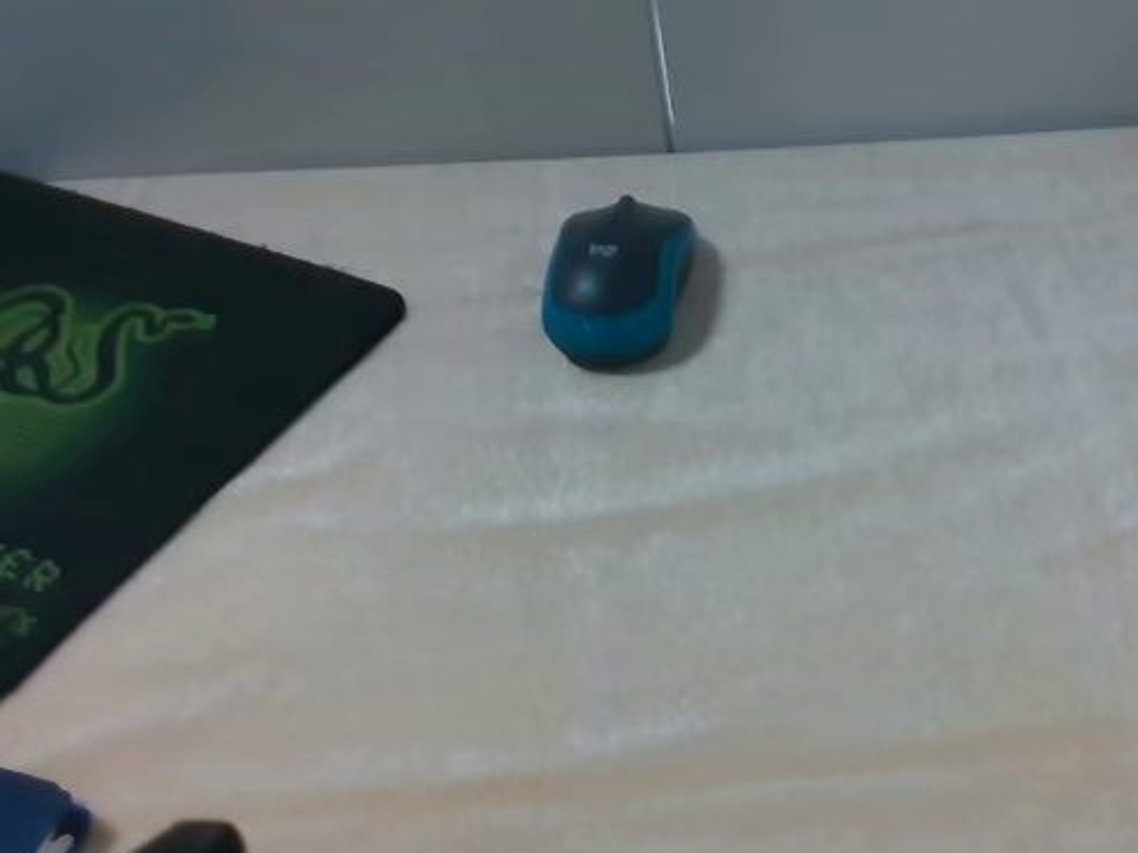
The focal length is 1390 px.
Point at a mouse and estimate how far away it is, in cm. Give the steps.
Pixel: (625, 255)
Endpoints: (548, 264), (677, 303)
Apparent size = sqrt((677 - 548)**2 + (303 - 264)**2) = 135 px
Real size ~ 5.4 cm
Distance = focal length * real size / apparent size = 1390 * 5.4 / 135 = 55.6 cm
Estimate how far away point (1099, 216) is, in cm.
60.7
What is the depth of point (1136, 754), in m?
0.420
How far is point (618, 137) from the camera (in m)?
0.673
